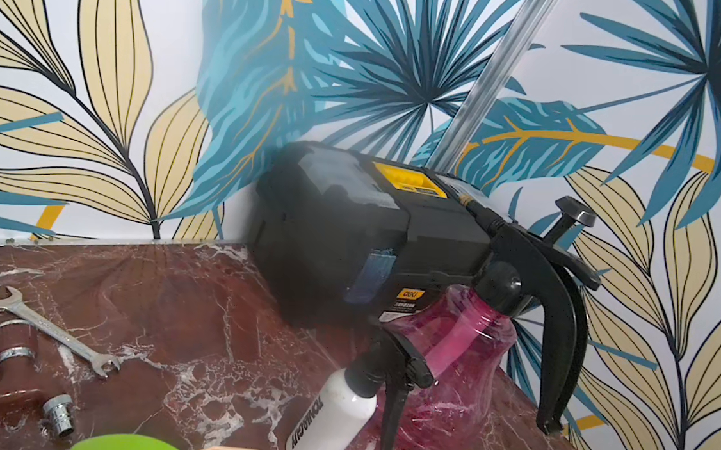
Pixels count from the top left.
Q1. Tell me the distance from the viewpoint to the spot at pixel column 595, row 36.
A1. ~0.779 metres

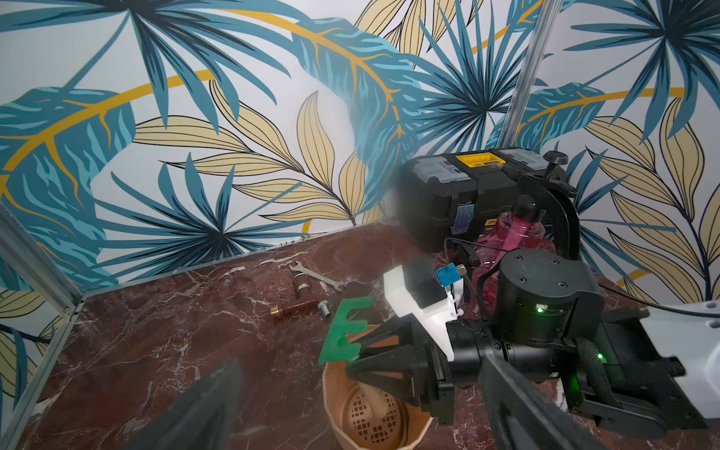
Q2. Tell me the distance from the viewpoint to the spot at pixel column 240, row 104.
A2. ~0.504 metres

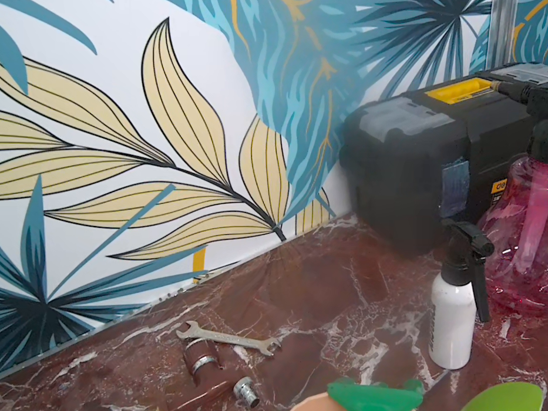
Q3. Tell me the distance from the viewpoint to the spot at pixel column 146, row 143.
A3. ~0.574 metres

